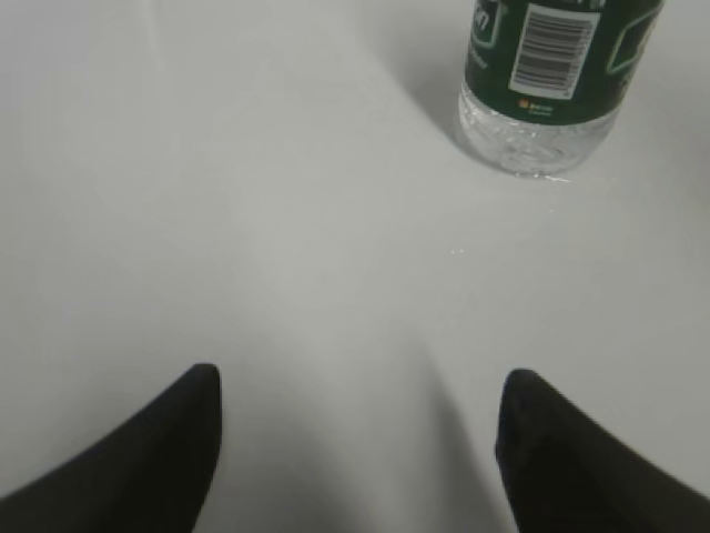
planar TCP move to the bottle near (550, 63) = right by 5.5 cm, up by 6.5 cm
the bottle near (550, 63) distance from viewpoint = 16.3 cm
